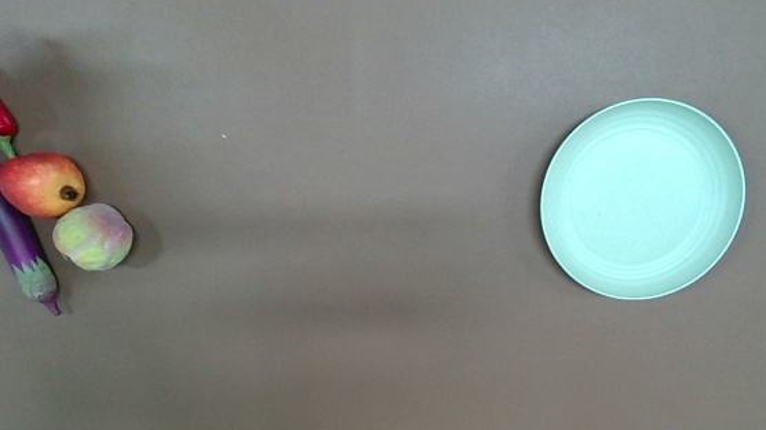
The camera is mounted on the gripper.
Any idea how wide the plate is? Reply in plain English.
Answer:
I'd put it at 22.3 cm.
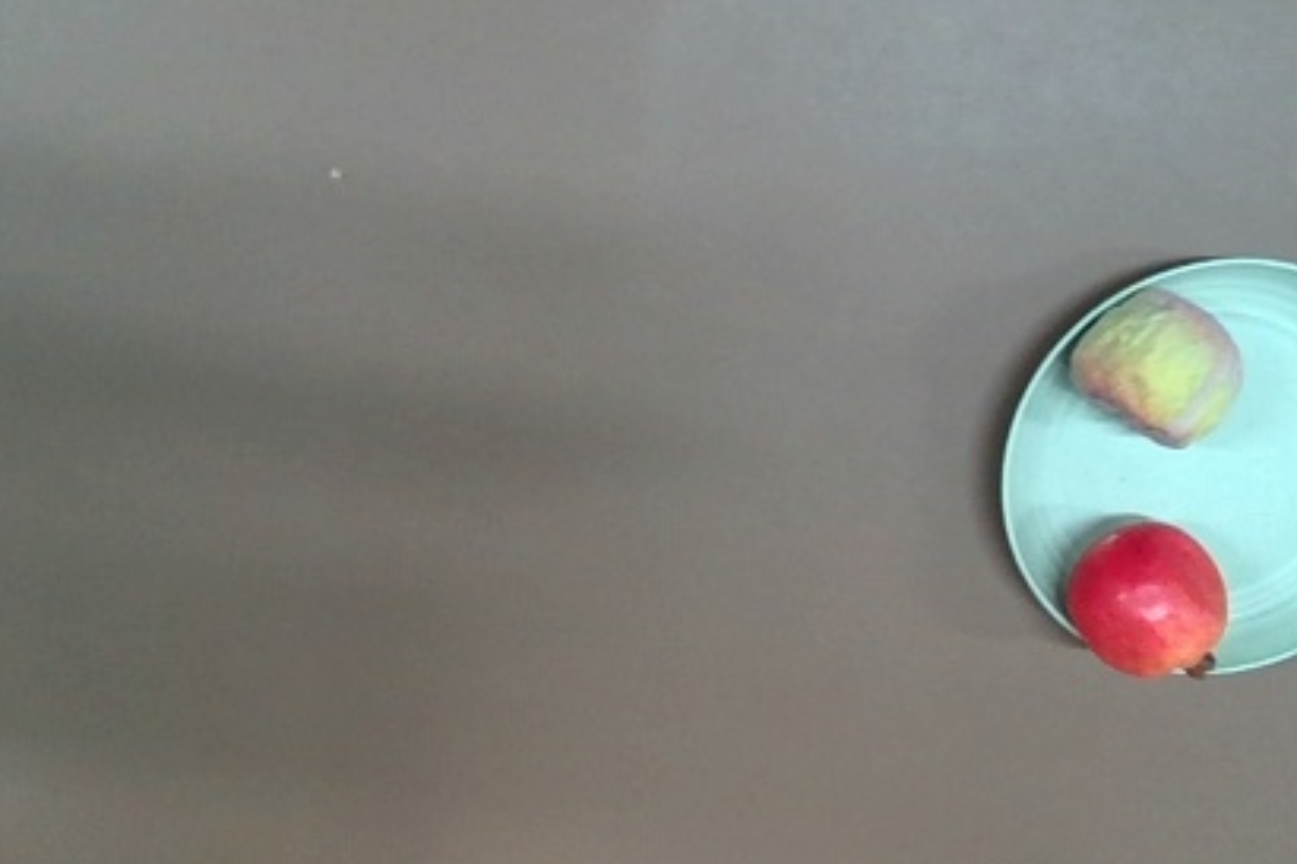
Any idea how wide the pale yellow-green fruit is? Reply in plain English.
Answer:
I'd put it at 7.3 cm.
